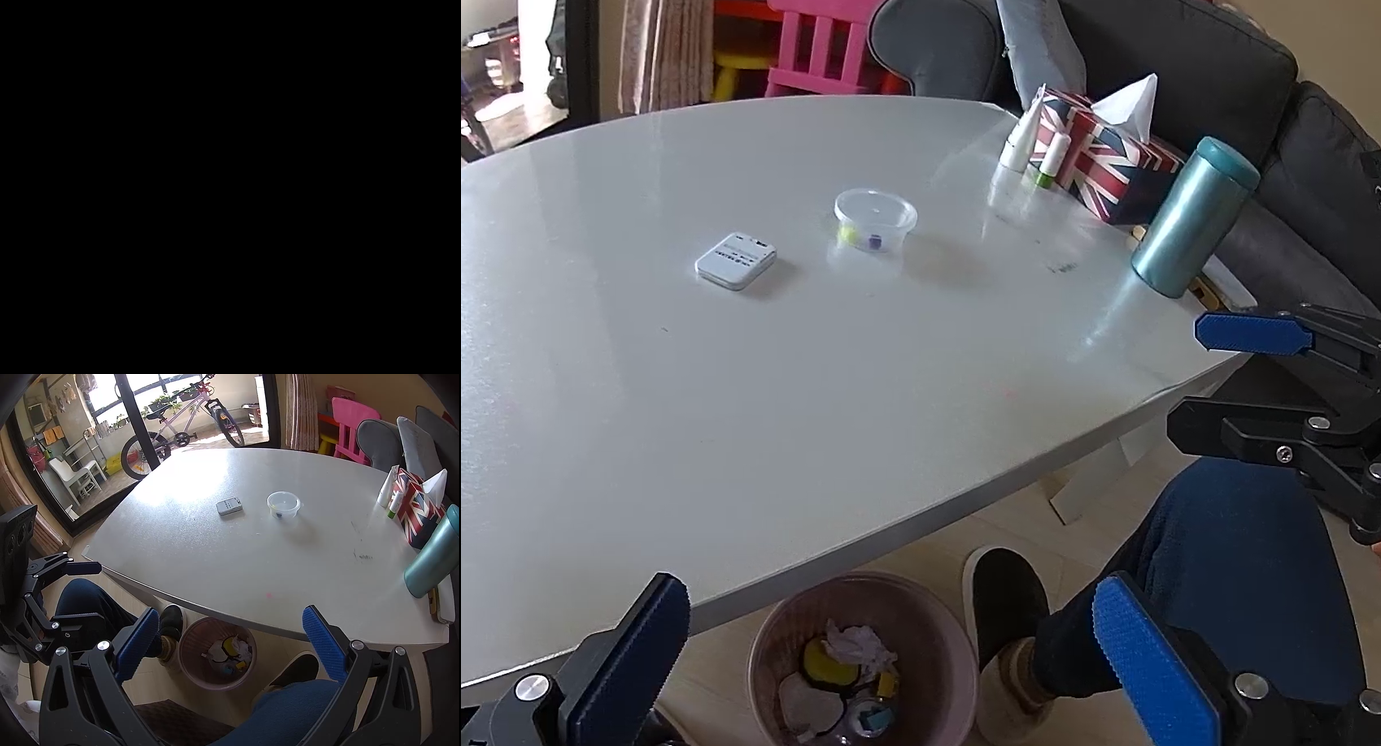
Can you tell how much farther the camera is from the flag-print tissue box at [1106, 162] than from the teal tumbler at [1188, 227]?
=> 9 centimetres
Can you tell how much farther the camera is from the spot at [1198, 208] than from the small white flat box at [735, 262]?
=> 8 centimetres
Can you tell how much farther the camera is from the spot at [620, 110] than from the spot at [830, 182]?
=> 73 centimetres
